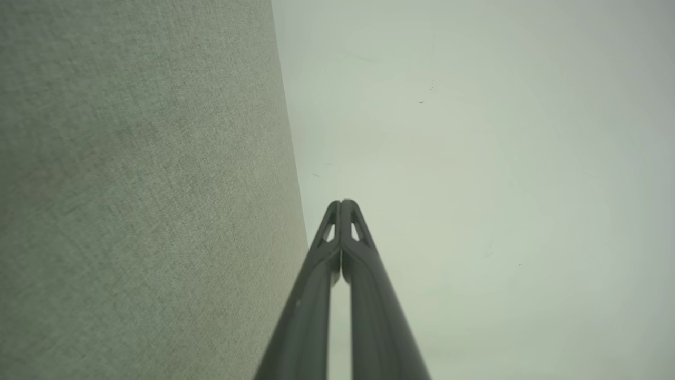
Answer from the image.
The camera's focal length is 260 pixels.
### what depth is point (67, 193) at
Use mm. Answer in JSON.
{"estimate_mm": 111}

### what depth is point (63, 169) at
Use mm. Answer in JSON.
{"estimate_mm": 109}

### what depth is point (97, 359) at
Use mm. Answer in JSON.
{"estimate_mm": 128}

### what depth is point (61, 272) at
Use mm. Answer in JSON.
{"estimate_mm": 112}

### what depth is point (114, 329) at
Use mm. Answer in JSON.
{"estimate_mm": 136}

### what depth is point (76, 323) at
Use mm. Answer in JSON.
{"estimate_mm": 119}

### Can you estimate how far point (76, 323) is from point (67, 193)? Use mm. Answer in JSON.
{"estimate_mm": 66}

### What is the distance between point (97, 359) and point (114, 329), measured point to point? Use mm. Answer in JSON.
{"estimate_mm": 16}

